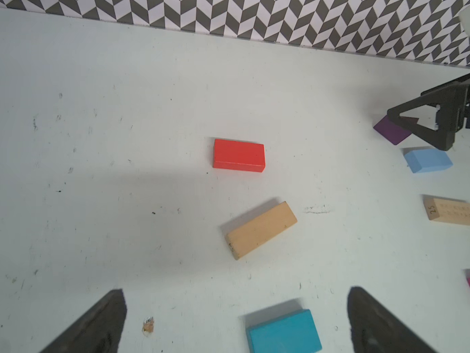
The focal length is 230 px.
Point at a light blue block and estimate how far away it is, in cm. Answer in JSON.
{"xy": [287, 335], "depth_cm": 19.2}
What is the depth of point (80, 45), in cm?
33.0
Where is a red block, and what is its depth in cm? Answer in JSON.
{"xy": [237, 155], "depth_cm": 26.5}
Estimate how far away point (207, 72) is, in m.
0.345
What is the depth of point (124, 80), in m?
0.308
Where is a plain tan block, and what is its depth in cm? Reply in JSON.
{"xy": [246, 237], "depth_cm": 22.3}
